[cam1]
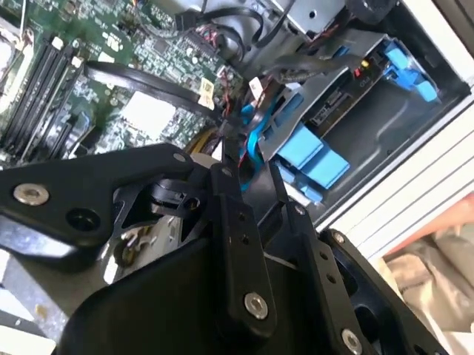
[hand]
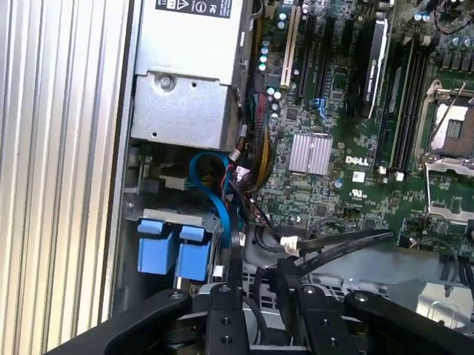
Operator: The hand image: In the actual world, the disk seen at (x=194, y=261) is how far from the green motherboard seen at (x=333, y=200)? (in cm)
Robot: 19.3 centimetres
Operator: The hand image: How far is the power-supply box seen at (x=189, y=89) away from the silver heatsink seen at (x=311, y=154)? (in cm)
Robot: 17.8 centimetres
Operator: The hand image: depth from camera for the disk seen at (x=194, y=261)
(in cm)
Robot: 21.5 centimetres
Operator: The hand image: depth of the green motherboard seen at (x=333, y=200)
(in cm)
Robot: 33.9 centimetres
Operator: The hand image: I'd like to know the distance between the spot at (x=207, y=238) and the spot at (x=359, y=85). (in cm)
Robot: 19.9 centimetres
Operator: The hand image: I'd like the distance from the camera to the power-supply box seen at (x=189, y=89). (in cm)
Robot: 19.6 centimetres
